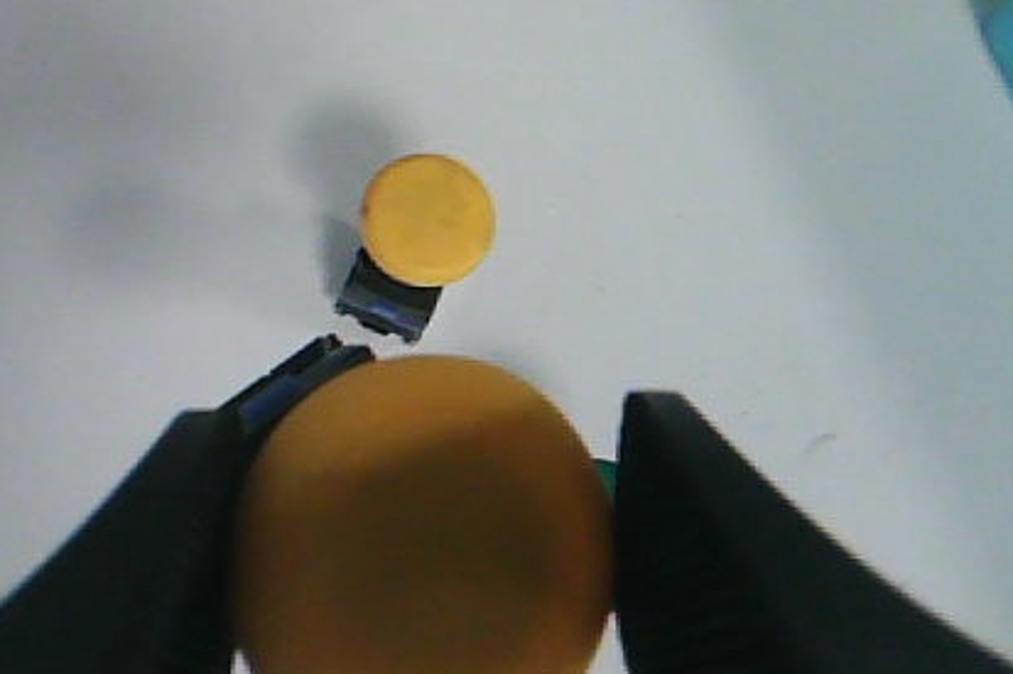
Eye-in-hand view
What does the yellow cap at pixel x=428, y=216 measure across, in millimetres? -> 38
